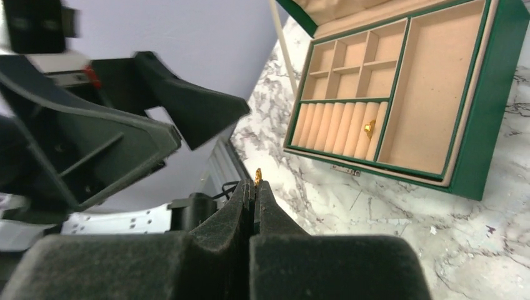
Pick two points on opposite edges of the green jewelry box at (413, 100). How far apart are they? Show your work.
Physical size ≈ 23.1 cm
Opposite edges: (295, 100), (506, 100)
Size in the image = 506 − 295 = 211 px
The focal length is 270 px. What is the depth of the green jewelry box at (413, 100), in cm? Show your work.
Distance from the camera = focal length × physical size / size in the image = 270 × 23.1 / 211 = 29.6 cm
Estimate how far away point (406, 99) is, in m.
0.271
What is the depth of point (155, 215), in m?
0.457
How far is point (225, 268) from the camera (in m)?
0.048
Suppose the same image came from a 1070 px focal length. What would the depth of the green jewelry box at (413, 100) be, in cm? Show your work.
Distance from the camera = focal length × physical size / size in the image = 1070 × 23.1 / 211 = 117.1 cm
